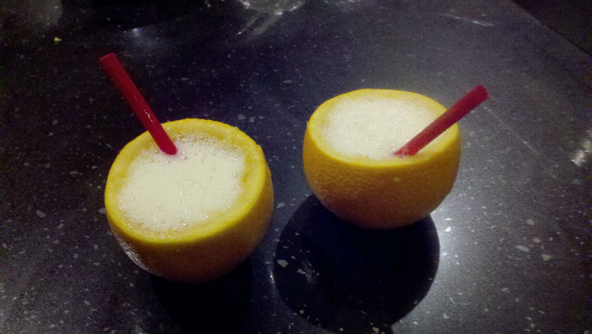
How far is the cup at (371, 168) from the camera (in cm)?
33.8
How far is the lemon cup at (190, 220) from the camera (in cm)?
32.1
